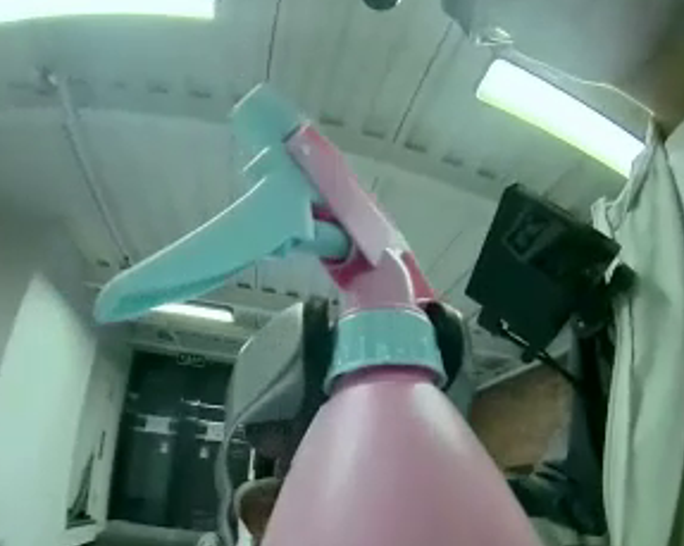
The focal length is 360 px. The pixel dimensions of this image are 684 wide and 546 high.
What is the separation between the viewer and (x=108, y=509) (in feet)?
10.82

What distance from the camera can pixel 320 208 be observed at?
0.413 feet

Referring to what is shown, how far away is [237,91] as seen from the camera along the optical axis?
163.8cm

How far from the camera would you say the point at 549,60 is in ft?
3.82

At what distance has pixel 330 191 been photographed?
0.13m

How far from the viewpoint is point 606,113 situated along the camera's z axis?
1068mm

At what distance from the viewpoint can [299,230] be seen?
0.391ft
